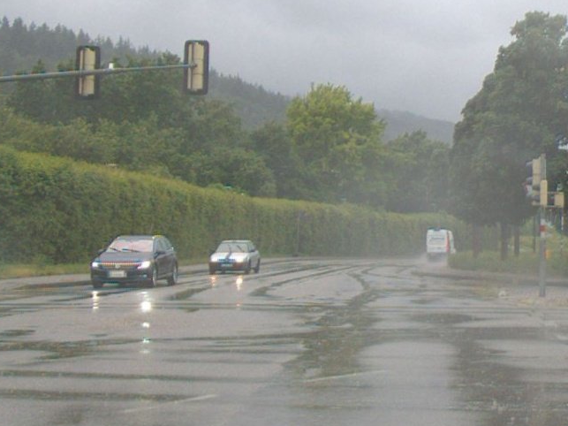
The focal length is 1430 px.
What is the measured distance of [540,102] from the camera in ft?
171

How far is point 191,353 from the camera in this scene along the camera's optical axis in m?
17.8

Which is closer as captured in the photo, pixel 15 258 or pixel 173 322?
pixel 173 322

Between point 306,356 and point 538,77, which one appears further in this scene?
point 538,77

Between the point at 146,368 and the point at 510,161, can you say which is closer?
the point at 146,368

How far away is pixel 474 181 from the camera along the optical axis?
6335cm

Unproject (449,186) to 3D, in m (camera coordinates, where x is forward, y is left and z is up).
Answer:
(75.20, -8.74, 1.37)

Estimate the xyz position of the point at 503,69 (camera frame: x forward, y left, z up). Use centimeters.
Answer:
(5326, -828, 516)

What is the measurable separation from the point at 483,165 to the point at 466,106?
1204 centimetres

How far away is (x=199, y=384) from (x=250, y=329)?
26.6ft

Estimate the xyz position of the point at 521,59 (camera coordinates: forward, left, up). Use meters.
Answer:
(53.41, -8.95, 5.53)

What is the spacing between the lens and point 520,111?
5447cm

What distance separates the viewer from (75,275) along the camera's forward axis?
4984 cm

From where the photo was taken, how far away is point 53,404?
41.9 feet

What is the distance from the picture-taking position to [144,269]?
42325 mm

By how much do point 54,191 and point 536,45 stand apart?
1851 cm

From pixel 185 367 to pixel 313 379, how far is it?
1.82 m

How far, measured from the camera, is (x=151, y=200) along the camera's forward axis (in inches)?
2634

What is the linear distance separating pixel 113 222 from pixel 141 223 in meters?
5.13

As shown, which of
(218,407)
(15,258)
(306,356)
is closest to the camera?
(218,407)

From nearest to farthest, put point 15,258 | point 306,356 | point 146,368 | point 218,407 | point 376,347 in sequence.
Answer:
point 218,407
point 146,368
point 306,356
point 376,347
point 15,258

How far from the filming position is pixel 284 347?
62.1 feet

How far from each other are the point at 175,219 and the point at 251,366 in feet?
190
